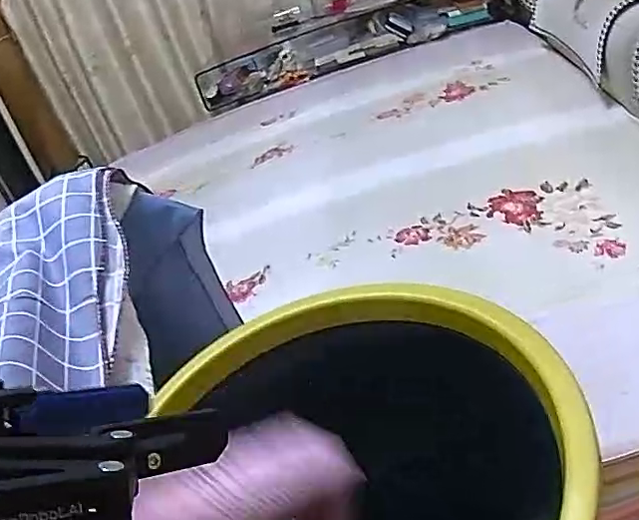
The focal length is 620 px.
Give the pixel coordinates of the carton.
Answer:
(241, 489)

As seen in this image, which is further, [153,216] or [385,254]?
[385,254]

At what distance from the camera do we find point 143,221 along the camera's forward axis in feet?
1.77

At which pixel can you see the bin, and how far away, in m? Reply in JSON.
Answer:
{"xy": [399, 304], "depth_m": 0.300}

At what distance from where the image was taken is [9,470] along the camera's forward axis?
0.15 metres

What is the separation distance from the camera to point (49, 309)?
0.40m

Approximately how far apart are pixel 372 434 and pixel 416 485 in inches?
1.90

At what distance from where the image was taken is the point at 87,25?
2593 mm

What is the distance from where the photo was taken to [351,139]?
5.650 ft

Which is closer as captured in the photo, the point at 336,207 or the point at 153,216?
the point at 153,216

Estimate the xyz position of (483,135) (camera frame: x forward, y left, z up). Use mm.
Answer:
(1455, -388, 314)

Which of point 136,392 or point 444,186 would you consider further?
point 444,186

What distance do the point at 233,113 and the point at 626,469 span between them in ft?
6.90

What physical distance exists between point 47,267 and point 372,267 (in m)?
0.80

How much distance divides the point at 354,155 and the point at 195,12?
1.51 meters

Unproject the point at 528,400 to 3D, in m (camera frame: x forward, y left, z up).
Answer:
(0.243, -0.088, -0.059)

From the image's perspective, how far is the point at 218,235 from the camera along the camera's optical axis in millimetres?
1555

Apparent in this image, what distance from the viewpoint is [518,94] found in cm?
159.4

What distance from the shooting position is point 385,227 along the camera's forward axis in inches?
49.94
